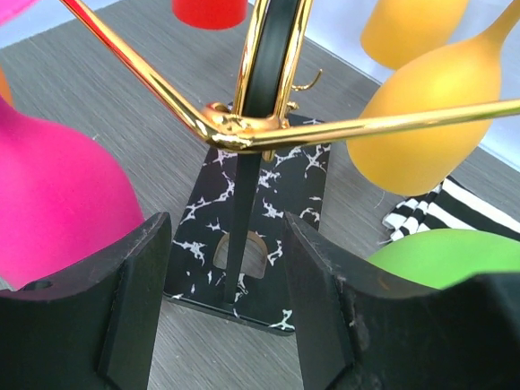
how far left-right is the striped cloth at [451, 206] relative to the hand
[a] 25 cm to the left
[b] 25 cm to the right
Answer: b
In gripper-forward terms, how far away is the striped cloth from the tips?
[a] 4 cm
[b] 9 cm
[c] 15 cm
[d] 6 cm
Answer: c
